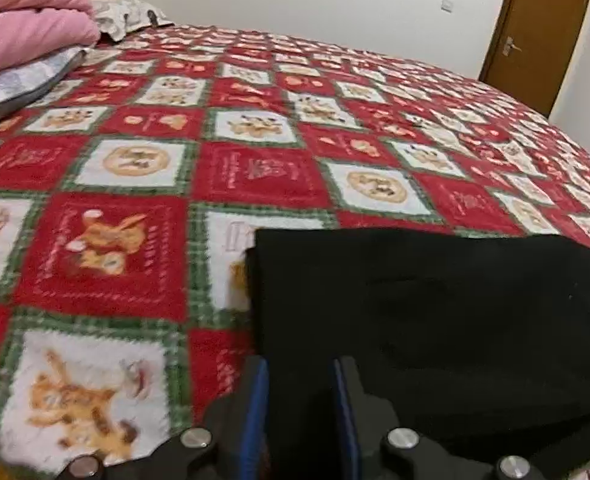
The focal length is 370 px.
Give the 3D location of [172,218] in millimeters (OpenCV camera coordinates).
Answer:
(-74, -14, 216)

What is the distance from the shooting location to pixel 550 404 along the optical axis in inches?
5.65

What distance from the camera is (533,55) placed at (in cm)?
226.4

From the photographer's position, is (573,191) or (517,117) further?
(517,117)

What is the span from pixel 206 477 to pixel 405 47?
269.7 centimetres

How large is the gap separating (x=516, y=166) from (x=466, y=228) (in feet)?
1.129

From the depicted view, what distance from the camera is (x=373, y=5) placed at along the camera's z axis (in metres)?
2.038

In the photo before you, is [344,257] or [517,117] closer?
[344,257]

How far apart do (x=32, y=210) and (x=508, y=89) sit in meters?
3.172

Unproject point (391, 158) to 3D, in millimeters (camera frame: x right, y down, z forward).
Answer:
(98, -84, 365)

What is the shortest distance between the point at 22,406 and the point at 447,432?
17.0 cm

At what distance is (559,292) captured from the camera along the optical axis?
21.1 cm

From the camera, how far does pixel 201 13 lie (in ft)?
6.190

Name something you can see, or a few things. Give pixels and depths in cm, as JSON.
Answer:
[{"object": "red patchwork bedspread", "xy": [248, 150], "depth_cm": 30.5}]

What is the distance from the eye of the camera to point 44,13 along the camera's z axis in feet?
1.151

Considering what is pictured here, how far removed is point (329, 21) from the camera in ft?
6.786

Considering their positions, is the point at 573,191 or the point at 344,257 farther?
the point at 573,191

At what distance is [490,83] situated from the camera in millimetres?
2422
